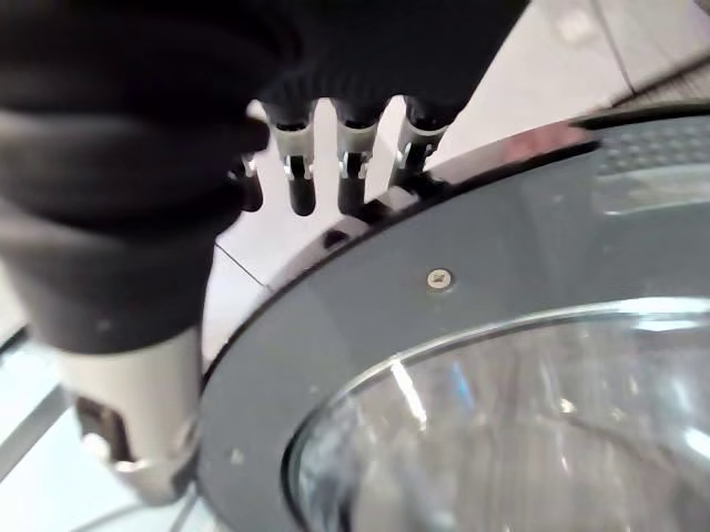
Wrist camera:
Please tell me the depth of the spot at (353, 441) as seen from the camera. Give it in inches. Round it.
Depth: 7in.
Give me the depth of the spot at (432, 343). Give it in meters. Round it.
0.15m from the camera.
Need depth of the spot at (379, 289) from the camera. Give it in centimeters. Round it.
13cm, roughly.
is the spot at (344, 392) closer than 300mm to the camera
Yes.
